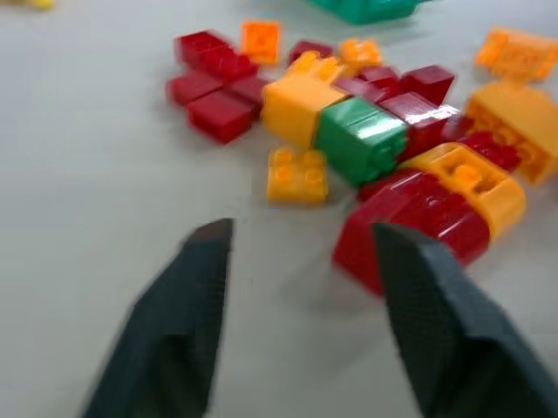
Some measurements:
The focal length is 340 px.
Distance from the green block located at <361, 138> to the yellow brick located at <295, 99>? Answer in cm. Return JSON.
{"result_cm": 4.5}

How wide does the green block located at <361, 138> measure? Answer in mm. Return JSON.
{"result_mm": 48}

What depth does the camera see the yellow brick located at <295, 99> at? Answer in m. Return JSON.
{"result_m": 0.190}

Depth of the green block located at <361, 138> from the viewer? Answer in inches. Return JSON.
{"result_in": 6.7}

